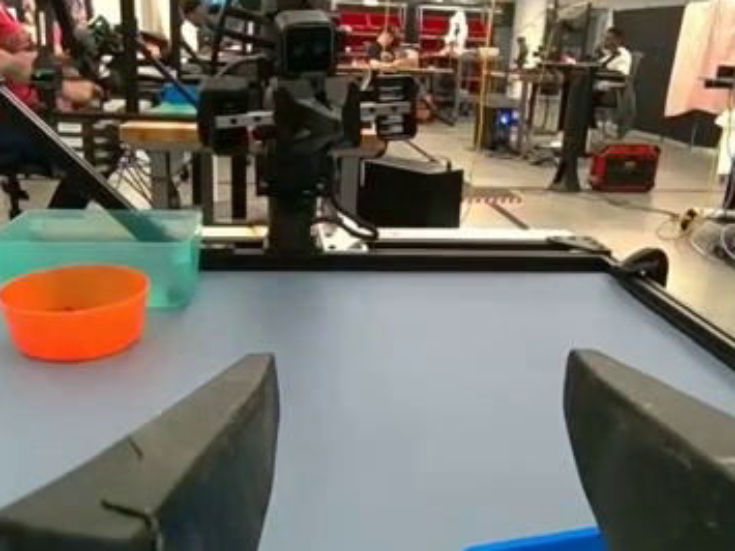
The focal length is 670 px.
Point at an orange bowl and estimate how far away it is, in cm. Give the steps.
Position in the image: (73, 326)
Edges: (3, 313), (143, 313)
Span in the image = 143 - 3 = 140 px
True span ≈ 10.4 cm
Distance = focal length × true span / span in the image = 670 × 10.4 / 140 = 49.8 cm
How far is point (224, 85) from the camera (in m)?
0.549
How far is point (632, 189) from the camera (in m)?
4.093
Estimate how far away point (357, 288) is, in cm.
69.1
